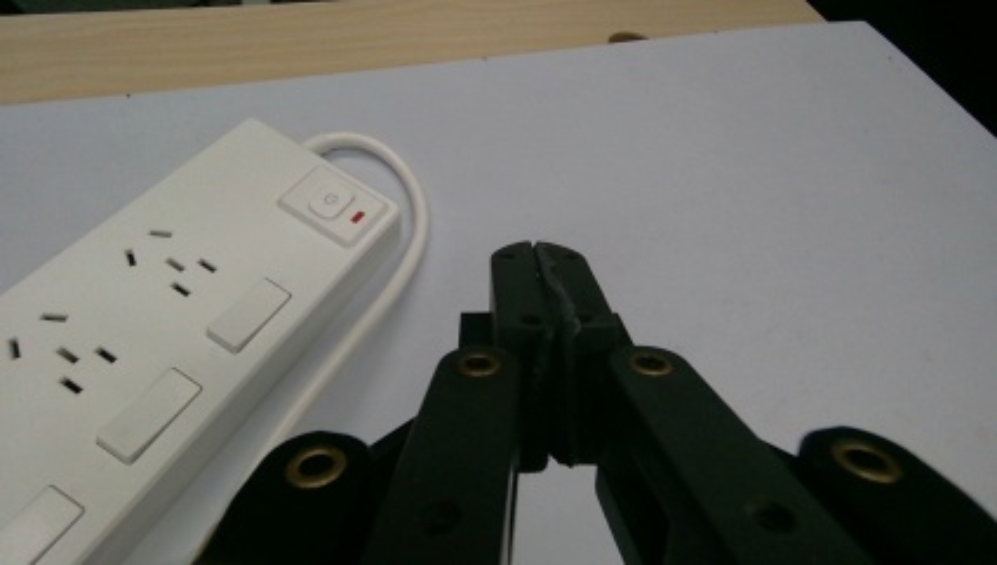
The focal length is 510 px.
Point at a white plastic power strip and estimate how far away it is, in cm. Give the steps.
Pixel: (156, 326)
Edge pixels: (55, 257), (240, 420)
Apparent span = √((240 - 55)² + (420 - 257)²) = 247 px
Physical span ≈ 9.0 cm
Distance = focal length · physical span / apparent span = 510 · 9.0 / 247 = 18.6 cm
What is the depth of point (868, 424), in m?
0.247
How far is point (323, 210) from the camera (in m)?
0.214
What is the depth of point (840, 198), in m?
0.331
